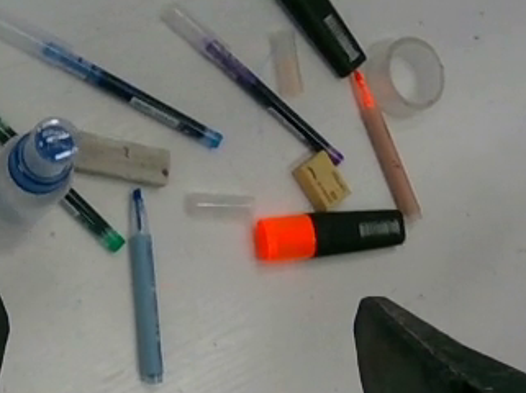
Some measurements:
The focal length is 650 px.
Q1. How wide is the small tan eraser seen at <317, 174> from the gripper's point of view? In cm, please.
A1. Around 2.6 cm across.

Q2. How far does the camera sit from the blue-capped white bottle? In cm, please.
A2. It's roughly 23.1 cm from the lens.

Q3. The light blue pen seen at <141, 254> to the blue-capped white bottle seen at <33, 172>, how far? In cm, please.
A3. Just about 12.8 cm.

Q4. Depth of the light blue pen seen at <141, 254> from the viewer? In cm, please.
A4. The light blue pen seen at <141, 254> sits about 35.2 cm away.

